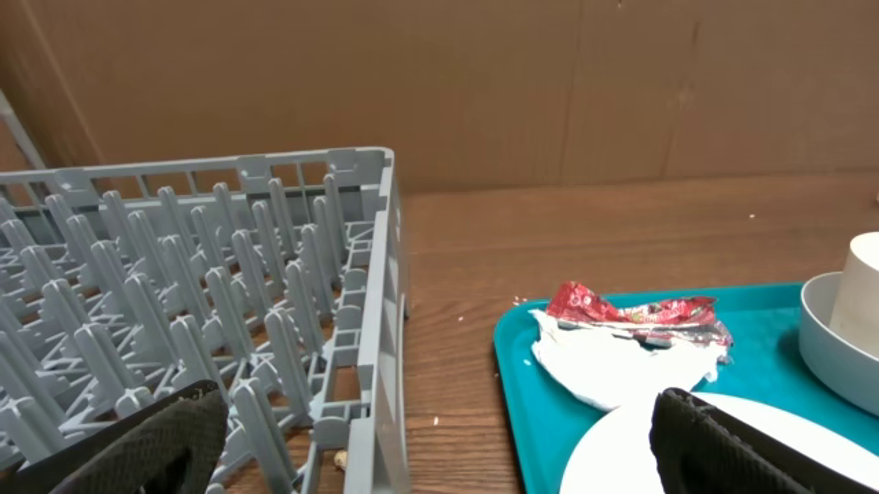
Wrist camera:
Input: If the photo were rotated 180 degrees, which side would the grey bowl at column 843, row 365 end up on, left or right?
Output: Left
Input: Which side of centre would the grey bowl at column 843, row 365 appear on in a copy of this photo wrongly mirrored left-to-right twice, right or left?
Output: Right
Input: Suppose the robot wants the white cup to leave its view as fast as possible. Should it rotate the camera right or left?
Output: Left
